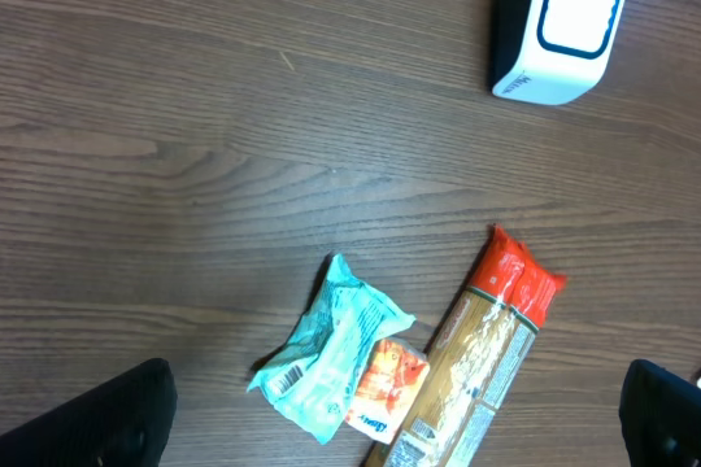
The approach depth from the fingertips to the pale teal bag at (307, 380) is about seventeen centimetres.
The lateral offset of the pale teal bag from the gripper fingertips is six centimetres left.
